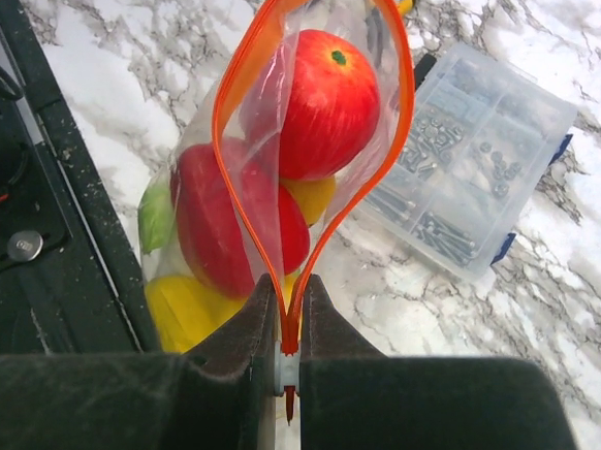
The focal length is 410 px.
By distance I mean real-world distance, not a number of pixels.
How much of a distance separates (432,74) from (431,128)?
5.0 centimetres

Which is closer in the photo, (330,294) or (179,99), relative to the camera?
(330,294)

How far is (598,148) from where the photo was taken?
0.41 meters

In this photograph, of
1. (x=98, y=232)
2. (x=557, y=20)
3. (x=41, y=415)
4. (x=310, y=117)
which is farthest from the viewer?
(x=557, y=20)

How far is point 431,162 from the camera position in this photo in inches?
15.33

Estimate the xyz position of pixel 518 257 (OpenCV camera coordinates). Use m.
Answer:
(0.202, 0.030, 0.366)

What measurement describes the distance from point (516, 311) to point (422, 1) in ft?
1.17

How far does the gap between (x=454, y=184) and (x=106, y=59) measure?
0.38m

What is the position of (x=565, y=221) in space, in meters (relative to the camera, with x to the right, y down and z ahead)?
(0.254, -0.003, 0.378)

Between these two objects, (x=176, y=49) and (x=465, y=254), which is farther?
(x=176, y=49)

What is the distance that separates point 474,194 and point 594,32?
0.881ft

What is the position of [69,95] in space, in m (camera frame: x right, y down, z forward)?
(-0.236, -0.132, 0.419)

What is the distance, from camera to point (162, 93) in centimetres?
42.0

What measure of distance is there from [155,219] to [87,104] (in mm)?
219

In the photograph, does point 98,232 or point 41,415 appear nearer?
point 41,415

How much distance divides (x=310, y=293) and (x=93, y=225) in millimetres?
322

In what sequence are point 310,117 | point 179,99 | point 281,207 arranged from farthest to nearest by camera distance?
point 179,99, point 281,207, point 310,117

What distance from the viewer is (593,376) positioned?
0.33 meters

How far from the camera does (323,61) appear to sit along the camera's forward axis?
0.661 ft

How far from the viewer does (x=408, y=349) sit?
33.9 cm

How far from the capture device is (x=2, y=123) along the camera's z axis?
0.39 metres

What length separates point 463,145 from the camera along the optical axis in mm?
394

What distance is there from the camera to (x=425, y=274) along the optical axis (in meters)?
0.36
